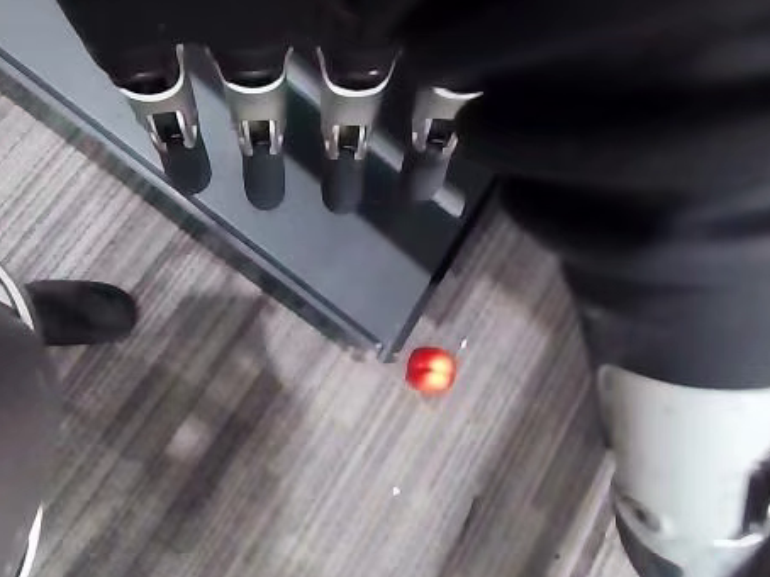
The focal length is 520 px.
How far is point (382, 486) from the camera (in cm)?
65.1
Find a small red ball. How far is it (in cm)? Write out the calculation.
Position in the image: (429, 369)
Edges: (405, 367), (456, 374)
Size in the image = √((456 - 405)² + (374 - 367)²) = 51 px
Real size ≈ 6.1 cm
Distance = focal length × real size / size in the image = 520 × 6.1 / 51 = 62.2 cm
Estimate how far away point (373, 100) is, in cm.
13.3
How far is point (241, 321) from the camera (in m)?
0.599
